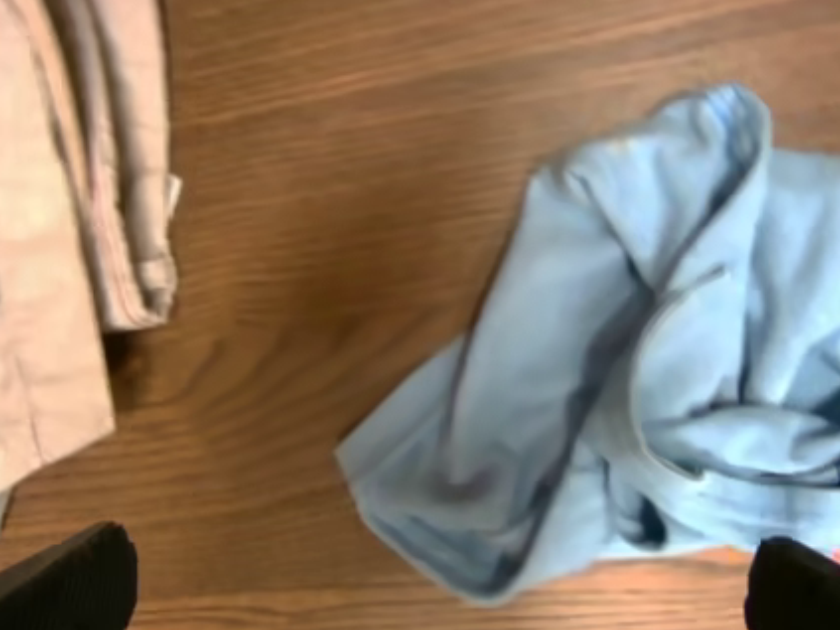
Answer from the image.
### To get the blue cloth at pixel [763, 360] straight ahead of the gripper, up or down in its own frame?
Down.

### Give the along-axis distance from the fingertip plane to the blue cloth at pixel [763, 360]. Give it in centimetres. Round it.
14 cm.

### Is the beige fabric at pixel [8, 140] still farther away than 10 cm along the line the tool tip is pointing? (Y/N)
Y.

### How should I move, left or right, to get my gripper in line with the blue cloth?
Right.

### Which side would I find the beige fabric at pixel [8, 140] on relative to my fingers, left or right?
Left.

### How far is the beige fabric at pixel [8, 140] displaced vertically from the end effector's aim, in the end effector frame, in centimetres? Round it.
Up by 3 cm.

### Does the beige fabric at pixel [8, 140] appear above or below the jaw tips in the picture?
Above.

